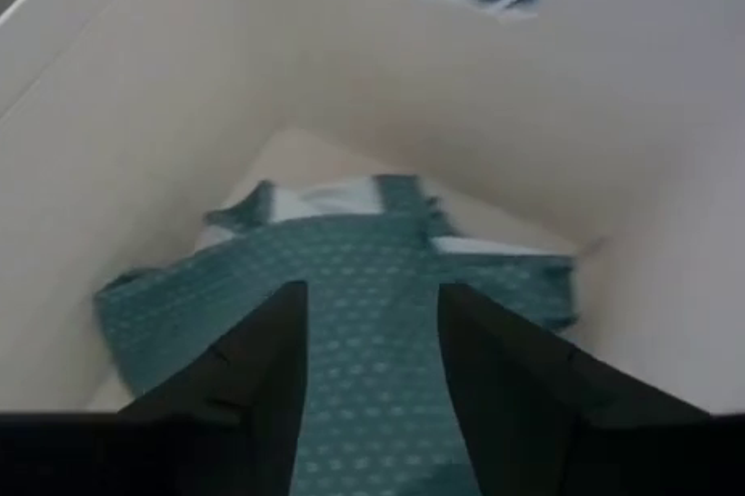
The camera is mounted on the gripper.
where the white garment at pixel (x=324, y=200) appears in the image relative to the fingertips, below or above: above
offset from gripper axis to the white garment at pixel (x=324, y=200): left by 0.013 m; down by 0.038 m
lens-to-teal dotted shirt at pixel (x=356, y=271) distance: 0.258 m
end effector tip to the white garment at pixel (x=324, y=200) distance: 0.193 m
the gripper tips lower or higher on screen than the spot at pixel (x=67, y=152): lower
